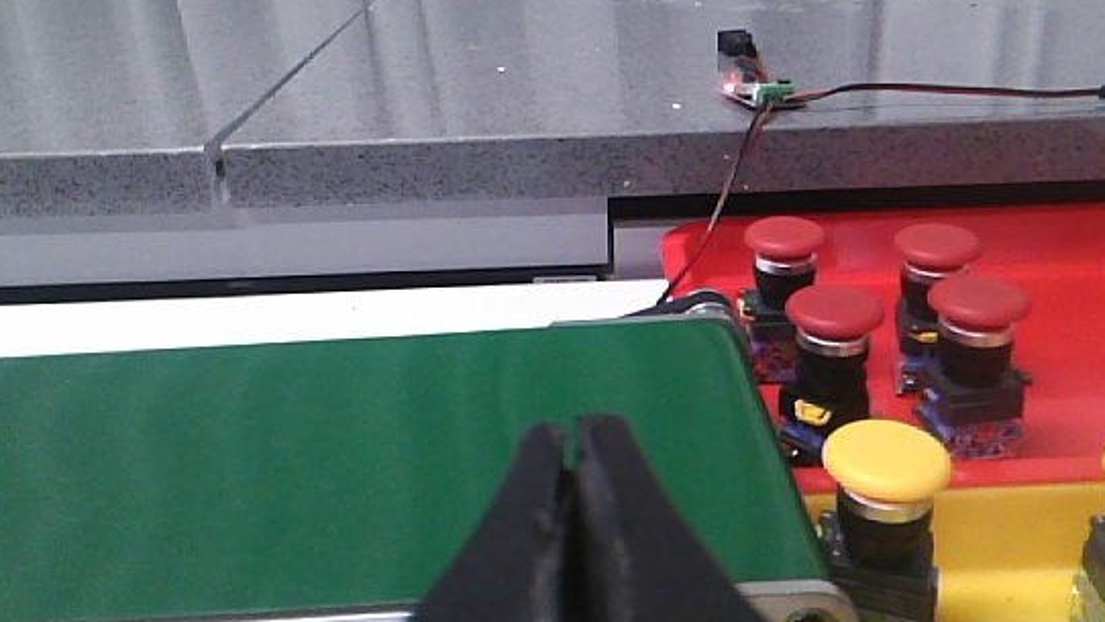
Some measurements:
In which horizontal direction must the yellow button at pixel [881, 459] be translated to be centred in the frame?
left
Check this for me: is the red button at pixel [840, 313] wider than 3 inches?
Nope
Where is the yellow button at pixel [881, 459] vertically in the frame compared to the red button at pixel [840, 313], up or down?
down
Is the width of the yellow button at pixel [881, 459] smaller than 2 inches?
Yep
